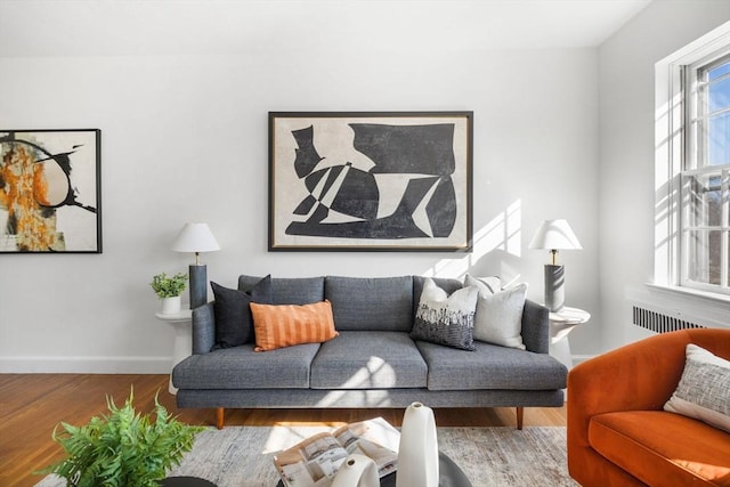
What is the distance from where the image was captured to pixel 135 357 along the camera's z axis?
3572mm

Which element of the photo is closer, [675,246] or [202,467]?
[202,467]

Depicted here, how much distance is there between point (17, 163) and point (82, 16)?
146 centimetres

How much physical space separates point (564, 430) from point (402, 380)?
41.2 inches

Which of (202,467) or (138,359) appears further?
(138,359)

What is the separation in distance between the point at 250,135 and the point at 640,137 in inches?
118

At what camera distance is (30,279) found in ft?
11.8

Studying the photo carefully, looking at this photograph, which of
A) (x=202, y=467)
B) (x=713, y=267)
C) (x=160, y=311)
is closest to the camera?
(x=202, y=467)

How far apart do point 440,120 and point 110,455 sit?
313cm

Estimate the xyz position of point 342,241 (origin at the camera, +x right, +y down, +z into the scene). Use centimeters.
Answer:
(-19, -2, 349)

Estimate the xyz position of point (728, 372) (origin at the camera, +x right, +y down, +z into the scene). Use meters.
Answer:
(1.46, 0.52, 1.67)

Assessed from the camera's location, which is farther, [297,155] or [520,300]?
[297,155]

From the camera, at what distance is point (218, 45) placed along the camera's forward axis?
336 centimetres

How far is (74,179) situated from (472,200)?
3384mm

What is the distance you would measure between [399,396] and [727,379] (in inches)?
60.2

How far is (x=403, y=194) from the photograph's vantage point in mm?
3459

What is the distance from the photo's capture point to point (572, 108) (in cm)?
348

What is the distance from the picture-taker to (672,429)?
1.61 m

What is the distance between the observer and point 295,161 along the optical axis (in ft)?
11.4

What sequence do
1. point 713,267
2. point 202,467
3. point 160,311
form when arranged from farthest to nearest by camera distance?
point 160,311 > point 713,267 > point 202,467

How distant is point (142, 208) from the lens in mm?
3551

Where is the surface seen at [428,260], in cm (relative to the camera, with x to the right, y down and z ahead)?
(53, 14, 351)

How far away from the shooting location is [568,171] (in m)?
3.48
